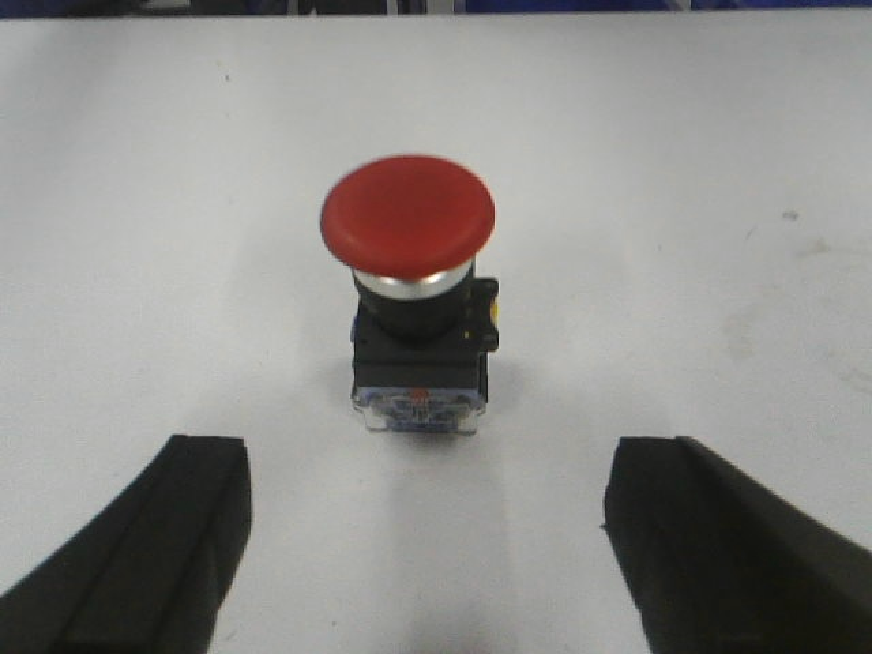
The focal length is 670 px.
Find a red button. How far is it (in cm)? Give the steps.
Position in the image: (406, 217)
Opposite edges: (322, 217), (493, 217)
Size in the image = 493 − 322 = 171 px
Physical size ≈ 3.6 cm
Depth = focal length × physical size ÷ size in the image = 670 × 3.6 ÷ 171 = 14.1 cm
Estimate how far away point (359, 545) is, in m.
0.173
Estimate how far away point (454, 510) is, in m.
0.178
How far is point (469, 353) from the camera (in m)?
0.158
